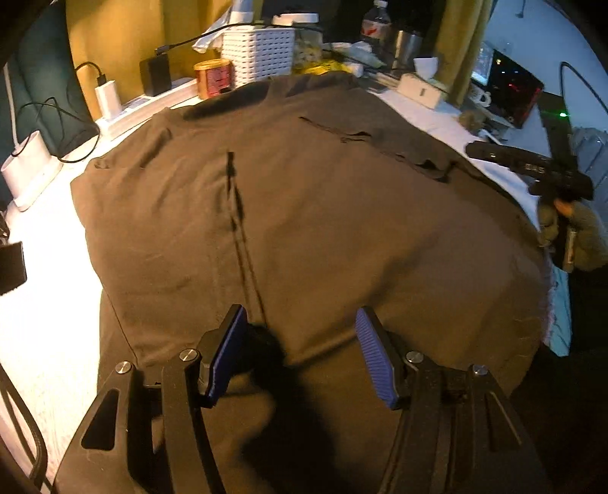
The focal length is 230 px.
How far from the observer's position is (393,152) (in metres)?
0.231

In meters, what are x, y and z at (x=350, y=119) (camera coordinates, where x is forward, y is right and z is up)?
(0.260, 0.062, 0.169)

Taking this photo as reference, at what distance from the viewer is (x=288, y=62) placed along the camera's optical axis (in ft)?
0.945

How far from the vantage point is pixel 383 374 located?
7.1 centimetres

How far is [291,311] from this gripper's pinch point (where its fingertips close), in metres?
0.006

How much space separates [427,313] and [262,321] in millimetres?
109

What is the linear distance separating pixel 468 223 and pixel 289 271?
187 mm

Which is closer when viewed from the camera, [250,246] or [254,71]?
[250,246]

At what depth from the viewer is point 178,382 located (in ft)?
0.188

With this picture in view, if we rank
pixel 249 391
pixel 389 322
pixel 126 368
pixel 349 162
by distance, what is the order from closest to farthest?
pixel 126 368, pixel 249 391, pixel 389 322, pixel 349 162

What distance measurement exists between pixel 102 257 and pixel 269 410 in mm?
151

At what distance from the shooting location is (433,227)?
0.594 ft

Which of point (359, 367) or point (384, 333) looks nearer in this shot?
point (384, 333)

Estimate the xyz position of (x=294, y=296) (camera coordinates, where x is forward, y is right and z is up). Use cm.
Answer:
(13.6, -0.5, -2.7)

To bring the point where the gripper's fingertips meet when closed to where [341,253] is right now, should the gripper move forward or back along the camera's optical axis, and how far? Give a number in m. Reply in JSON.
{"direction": "forward", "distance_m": 0.026}

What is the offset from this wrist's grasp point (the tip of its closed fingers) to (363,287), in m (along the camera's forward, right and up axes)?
(0.013, 0.039, 0.012)

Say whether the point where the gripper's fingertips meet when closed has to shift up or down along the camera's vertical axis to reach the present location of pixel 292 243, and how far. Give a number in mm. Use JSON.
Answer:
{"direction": "up", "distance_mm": 40}

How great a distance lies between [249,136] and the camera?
22.1cm

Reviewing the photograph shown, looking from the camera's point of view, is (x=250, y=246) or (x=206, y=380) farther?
(x=250, y=246)

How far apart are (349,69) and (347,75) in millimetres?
61

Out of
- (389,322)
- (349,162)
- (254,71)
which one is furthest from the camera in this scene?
(254,71)

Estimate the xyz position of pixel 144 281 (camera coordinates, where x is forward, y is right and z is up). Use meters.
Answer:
(0.125, -0.102, -0.020)

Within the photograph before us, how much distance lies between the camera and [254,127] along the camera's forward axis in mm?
232

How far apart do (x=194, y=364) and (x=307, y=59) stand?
0.443 meters

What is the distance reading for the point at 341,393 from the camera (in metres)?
0.109

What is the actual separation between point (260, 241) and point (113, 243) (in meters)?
0.114

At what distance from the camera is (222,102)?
0.244 meters
